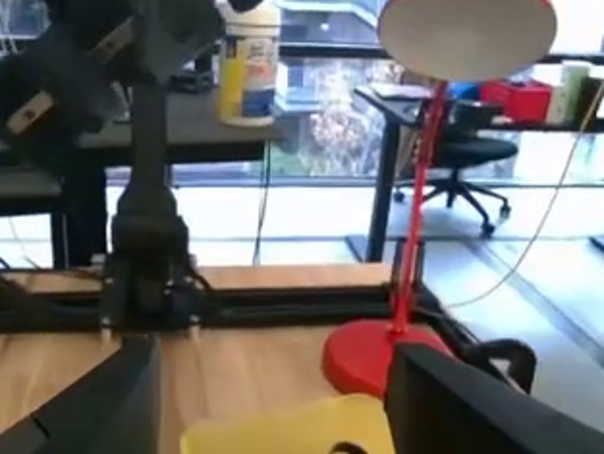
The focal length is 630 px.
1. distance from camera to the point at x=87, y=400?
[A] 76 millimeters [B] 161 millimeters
[A]
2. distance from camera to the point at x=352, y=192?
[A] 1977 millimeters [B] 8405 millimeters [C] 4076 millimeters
[C]
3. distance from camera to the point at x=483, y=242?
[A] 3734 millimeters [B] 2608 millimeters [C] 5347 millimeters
[A]
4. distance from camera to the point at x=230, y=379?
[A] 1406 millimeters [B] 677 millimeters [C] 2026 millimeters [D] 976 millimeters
[B]
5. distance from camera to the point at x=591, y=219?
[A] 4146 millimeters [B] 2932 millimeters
[A]
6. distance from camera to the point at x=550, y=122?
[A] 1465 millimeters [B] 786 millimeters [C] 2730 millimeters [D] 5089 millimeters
[C]
